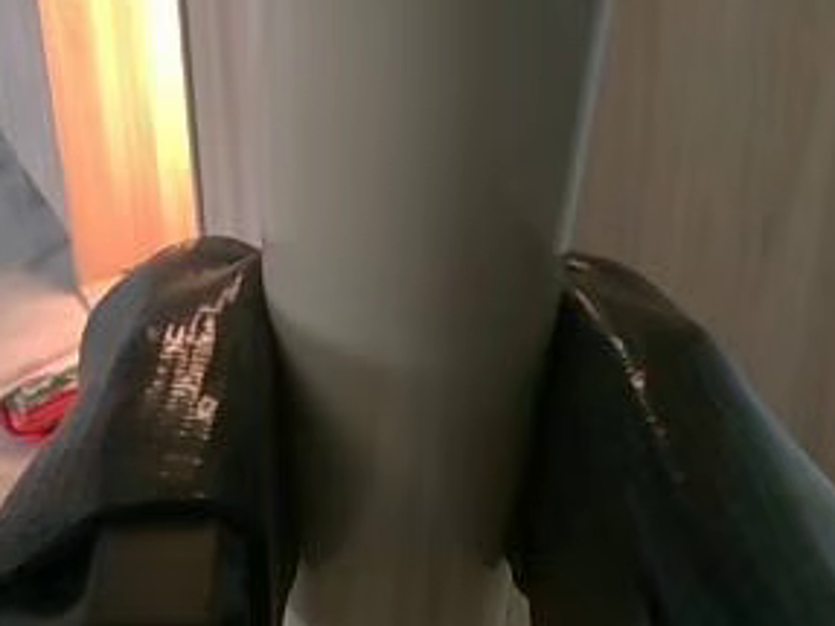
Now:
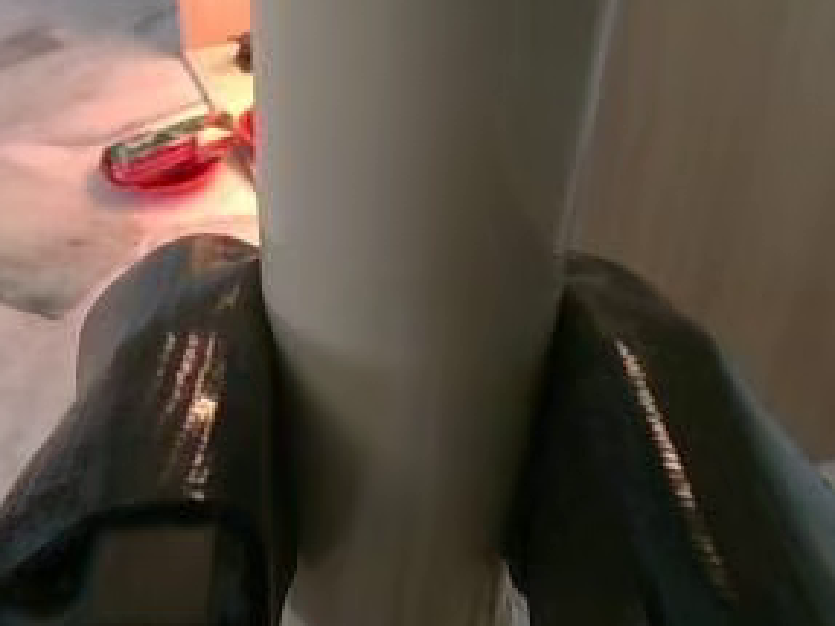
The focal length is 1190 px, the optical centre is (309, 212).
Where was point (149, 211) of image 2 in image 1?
hidden
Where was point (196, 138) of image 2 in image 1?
hidden
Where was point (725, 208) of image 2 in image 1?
hidden
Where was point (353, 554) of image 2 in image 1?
on the gripper
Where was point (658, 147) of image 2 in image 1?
hidden
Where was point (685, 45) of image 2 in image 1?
hidden
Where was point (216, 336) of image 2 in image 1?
on the gripper
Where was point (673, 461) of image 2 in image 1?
on the gripper
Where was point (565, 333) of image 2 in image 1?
on the gripper
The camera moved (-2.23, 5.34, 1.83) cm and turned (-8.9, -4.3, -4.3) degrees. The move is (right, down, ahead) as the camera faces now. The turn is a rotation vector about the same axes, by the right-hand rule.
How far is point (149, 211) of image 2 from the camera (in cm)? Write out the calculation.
Same point in image 1: hidden, so can't triangulate
Depth by eye ≈ 146.8 cm
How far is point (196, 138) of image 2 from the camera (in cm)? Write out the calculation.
Same point in image 1: hidden, so can't triangulate
Depth by eye ≈ 152.6 cm
